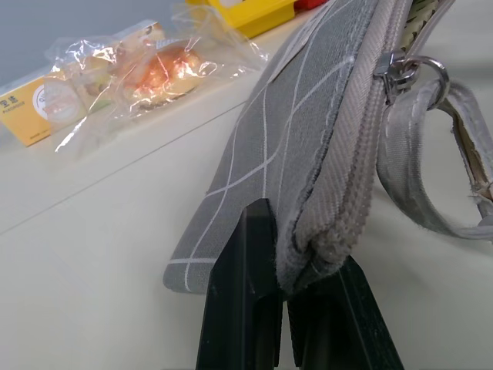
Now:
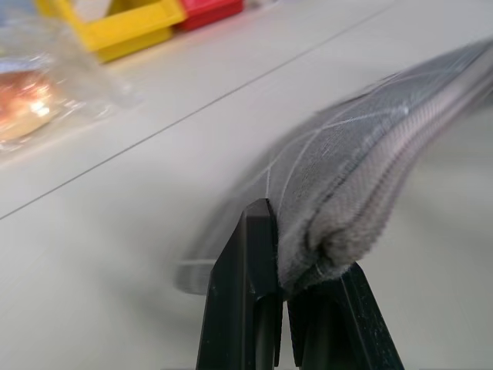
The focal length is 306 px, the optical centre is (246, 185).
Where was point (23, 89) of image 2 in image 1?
[180, 58]
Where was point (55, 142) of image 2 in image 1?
[201, 100]
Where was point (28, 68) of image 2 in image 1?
[185, 41]
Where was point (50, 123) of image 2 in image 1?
[198, 85]
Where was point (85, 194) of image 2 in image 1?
[225, 128]
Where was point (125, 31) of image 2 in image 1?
[257, 11]
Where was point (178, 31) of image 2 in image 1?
[302, 12]
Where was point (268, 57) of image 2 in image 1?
hidden
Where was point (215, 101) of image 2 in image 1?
hidden
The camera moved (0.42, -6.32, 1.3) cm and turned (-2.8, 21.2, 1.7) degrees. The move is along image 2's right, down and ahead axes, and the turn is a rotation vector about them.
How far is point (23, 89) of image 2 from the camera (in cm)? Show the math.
Same point in image 1: (180, 58)
Lens distortion: small
Corrected for the turn = (180, 58) rotated by (2.8, -21.2, -1.7) degrees = (36, 20)
Shift in y = 20 - 89 = -69 px
Pixels from centre = 20 - 185 = -165 px
Depth = (focal length · move down - pixels from centre · move ahead) / shift = (306 · (-6.32) - (-165) · 1.3) / (-69) = (-1933.92 - (-214.5)) / (-69) = -1719.42 / (-69) = 24.9 cm
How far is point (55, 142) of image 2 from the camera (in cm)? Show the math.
Same point in image 1: (201, 100)
Lens distortion: small
Corrected for the turn = (201, 100) rotated by (2.8, -21.2, -1.7) degrees = (67, 74)
Shift in y = 74 - 142 = -68 px
Pixels from centre = 74 - 185 = -111 px
Depth = (focal length · move down - pixels from centre · move ahead) / shift = (306 · (-6.32) - (-111) · 1.3) / (-68) = (-1933.92 - (-144.3)) / (-68) = -1789.62 / (-68) = 26.3 cm
